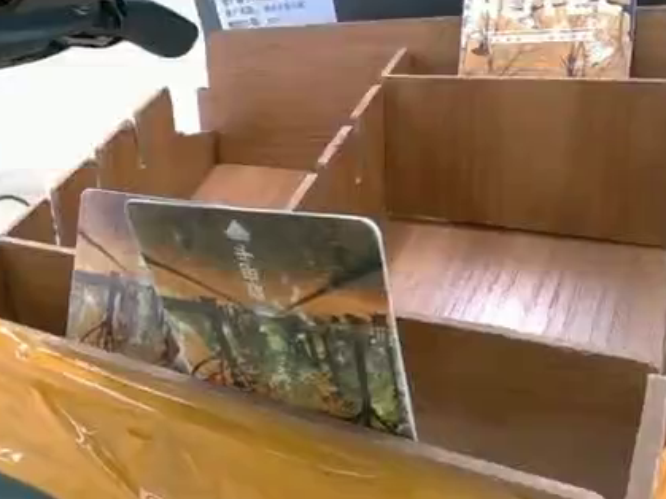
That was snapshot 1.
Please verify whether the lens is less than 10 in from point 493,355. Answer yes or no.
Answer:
Yes.
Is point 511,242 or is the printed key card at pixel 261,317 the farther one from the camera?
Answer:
Point 511,242.
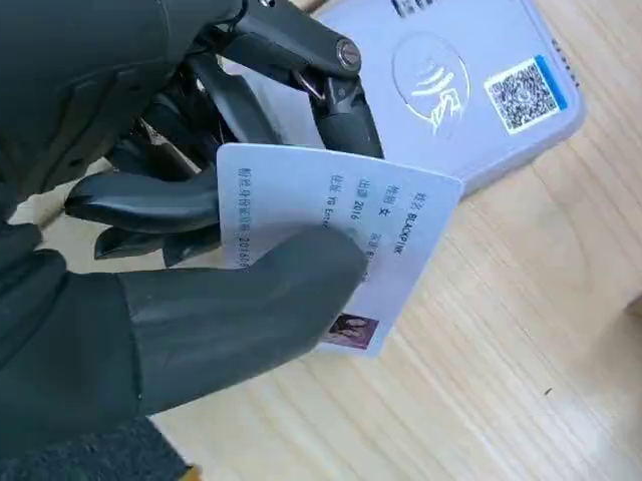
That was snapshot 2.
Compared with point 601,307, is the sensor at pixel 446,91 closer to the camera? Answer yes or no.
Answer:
Yes.
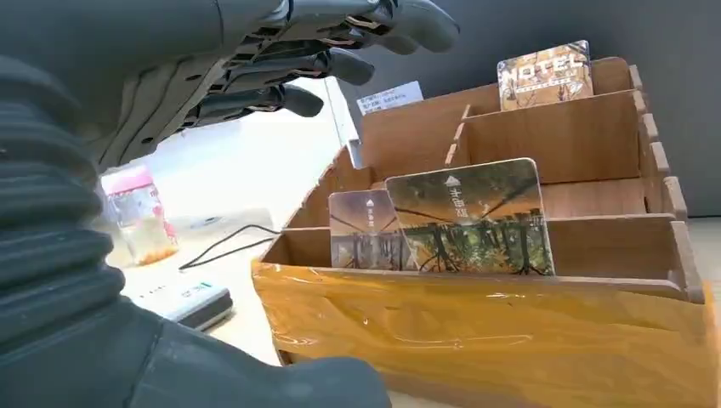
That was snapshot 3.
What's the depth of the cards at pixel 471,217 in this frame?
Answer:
About 5.1 in.
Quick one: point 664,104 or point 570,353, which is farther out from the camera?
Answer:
Point 664,104.
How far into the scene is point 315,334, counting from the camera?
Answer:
About 7.7 in.
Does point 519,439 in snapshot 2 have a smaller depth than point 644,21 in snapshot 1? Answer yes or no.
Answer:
Yes.
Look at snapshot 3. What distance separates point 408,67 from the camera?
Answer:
About 12.0 in.
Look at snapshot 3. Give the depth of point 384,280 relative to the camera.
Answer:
About 6.3 in.
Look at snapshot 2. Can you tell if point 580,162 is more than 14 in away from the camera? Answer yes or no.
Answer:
No.
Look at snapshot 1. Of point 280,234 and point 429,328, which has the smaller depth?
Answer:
Point 280,234.
